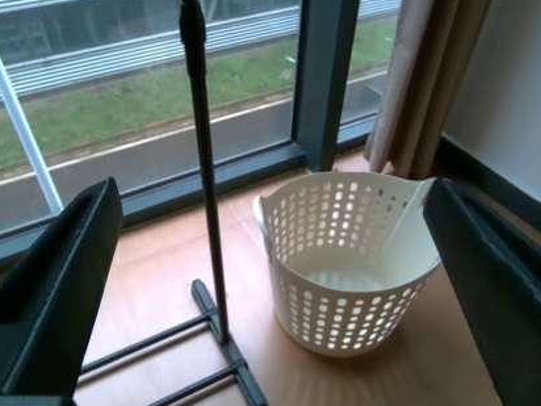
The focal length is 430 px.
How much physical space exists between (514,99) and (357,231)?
0.601 meters

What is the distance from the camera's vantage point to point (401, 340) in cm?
106.0

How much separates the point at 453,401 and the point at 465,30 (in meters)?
0.914

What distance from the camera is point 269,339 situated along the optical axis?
103.6cm

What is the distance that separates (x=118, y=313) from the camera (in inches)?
41.46

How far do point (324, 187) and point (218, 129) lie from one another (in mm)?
413

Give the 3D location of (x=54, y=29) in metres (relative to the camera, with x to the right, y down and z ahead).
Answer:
(-0.464, -0.373, 0.896)

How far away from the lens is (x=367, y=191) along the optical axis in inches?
41.80

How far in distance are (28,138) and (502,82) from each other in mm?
1286

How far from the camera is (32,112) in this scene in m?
0.979

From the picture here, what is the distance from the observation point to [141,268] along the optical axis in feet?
3.777

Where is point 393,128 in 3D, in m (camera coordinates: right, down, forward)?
(0.364, -0.223, 1.305)

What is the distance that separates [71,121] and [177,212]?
16.09 inches

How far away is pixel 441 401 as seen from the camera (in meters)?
0.962

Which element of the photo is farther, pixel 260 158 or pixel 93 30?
pixel 260 158

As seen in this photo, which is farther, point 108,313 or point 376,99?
point 376,99

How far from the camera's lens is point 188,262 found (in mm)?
1180

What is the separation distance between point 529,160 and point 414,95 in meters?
0.385

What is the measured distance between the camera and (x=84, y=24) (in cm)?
92.1

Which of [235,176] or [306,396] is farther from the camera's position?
[235,176]

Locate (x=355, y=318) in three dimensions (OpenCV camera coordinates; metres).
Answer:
(0.166, 0.228, 0.851)
